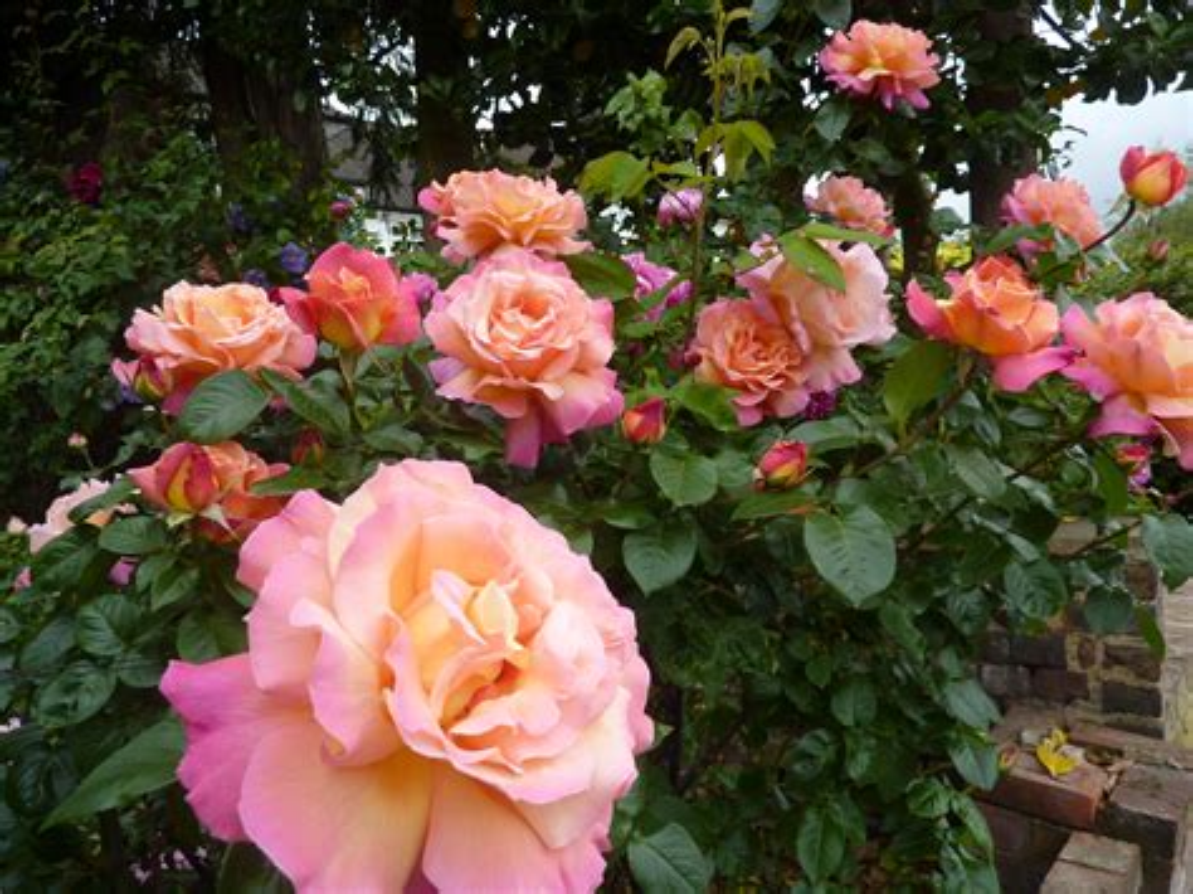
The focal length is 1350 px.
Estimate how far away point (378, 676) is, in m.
0.461
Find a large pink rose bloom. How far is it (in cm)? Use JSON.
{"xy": [527, 351], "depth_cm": 66.6}
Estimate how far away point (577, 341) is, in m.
0.682
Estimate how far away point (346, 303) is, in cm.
69.8
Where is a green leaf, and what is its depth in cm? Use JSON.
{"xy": [127, 774], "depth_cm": 54.4}
